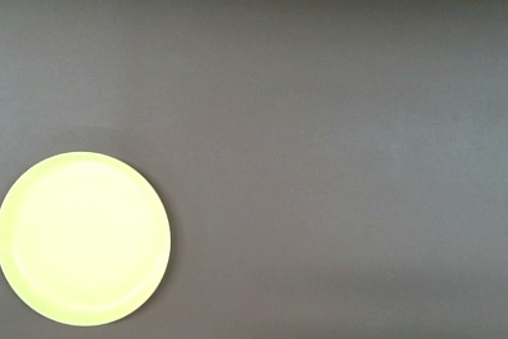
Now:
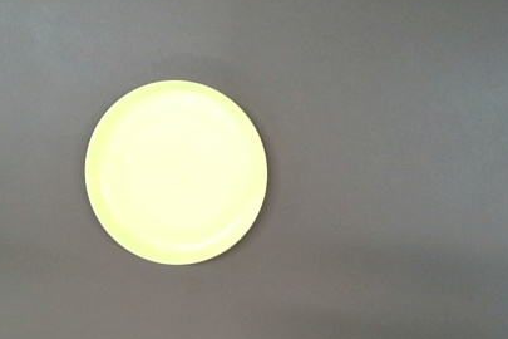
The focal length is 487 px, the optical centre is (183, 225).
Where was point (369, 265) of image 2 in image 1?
[276, 302]
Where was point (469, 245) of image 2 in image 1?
[361, 271]
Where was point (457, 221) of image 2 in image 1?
[346, 251]
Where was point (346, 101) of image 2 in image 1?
[232, 154]
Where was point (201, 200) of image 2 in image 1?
[111, 260]
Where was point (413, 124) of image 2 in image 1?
[294, 169]
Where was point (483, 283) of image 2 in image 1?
[379, 304]
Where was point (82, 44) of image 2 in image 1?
out of view
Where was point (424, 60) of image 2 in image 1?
[294, 113]
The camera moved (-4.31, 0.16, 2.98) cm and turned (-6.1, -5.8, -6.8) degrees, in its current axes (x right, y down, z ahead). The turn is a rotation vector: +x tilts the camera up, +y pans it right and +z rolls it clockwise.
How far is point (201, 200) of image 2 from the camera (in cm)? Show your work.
Same point in image 1: (111, 260)
Lens distortion: small
Corrected for the turn = (111, 260) rotated by (6.1, 5.8, 6.8) degrees = (160, 202)
Parallax in x = 160 − 201 = -41 px
Pixels from centre = 160 − 183 = -23 px
Depth = (focal length × move right − pixels from centre × move ahead) / parallax = (487 × (-4.31) − (-23) × 2.98) / (-41) = (-2098.97 − (-68.54)) / (-41) = -2030.43 / (-41) = 49.5 cm
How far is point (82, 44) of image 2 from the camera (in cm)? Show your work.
Same point in image 1: out of view, so can't triangulate
Estimated depth ≈ 49.6 cm
